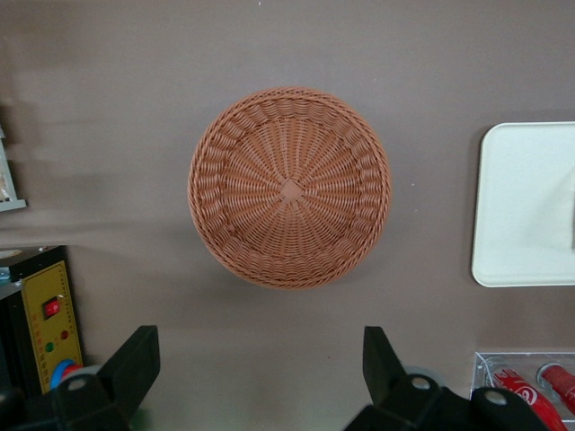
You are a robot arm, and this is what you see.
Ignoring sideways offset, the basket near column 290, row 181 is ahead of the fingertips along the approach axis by 39.3 cm.
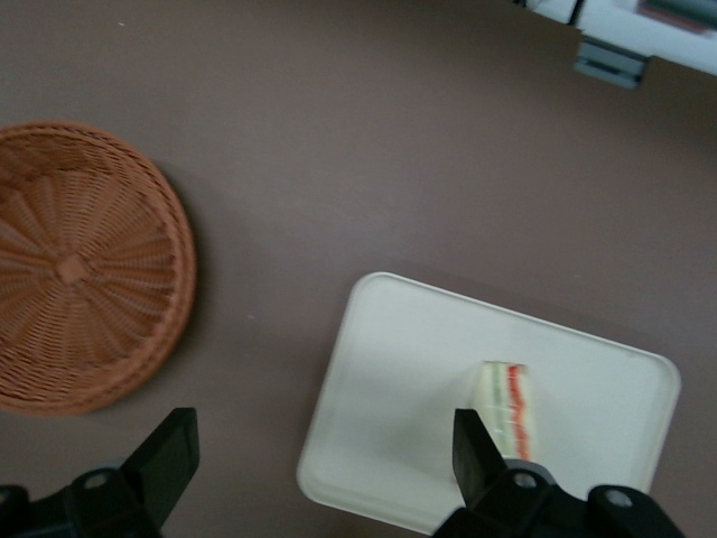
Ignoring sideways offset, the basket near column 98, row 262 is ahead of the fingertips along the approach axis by 31.2 cm.
